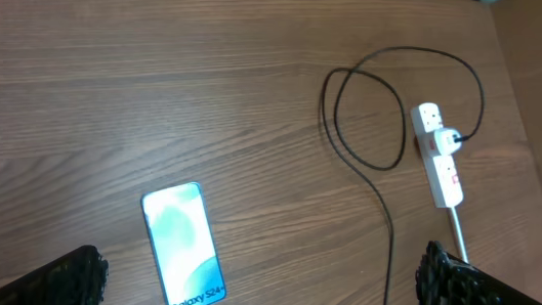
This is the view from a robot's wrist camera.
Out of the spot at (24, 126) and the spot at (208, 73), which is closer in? The spot at (24, 126)
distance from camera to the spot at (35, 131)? About 38.0 centimetres
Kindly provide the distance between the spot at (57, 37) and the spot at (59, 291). About 43.3 centimetres
